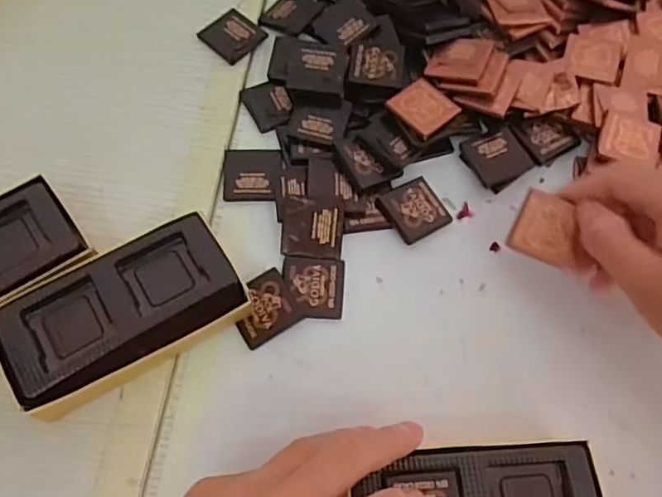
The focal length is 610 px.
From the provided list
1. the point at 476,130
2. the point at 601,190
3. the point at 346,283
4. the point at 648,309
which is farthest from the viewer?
the point at 476,130

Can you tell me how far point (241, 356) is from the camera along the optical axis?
1.039ft

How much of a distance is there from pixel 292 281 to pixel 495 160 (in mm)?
145

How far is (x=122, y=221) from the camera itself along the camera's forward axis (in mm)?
343

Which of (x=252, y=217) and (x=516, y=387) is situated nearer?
(x=516, y=387)

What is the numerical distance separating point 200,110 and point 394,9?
149 millimetres

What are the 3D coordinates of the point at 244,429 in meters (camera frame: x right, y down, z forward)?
(-0.044, 0.091, 0.303)

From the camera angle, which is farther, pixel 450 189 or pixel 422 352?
pixel 450 189

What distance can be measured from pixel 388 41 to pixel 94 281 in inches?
9.34

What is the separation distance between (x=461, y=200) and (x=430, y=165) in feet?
0.09

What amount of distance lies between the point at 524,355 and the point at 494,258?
58mm

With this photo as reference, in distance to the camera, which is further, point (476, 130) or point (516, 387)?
point (476, 130)

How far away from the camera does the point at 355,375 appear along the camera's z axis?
317 millimetres

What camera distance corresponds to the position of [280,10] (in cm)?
41.5

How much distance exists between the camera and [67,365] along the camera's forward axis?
27.6 cm

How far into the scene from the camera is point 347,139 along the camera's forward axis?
360 mm

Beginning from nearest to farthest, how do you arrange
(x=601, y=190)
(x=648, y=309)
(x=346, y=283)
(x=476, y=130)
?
(x=648, y=309), (x=601, y=190), (x=346, y=283), (x=476, y=130)

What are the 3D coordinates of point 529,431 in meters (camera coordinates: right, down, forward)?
(0.102, 0.094, 0.308)

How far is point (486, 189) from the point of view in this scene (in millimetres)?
368

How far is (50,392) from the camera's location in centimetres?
27.3

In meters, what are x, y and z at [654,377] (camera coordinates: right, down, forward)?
(0.171, 0.068, 0.318)

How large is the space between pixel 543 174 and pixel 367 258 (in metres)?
0.12

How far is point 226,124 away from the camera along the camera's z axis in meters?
0.38
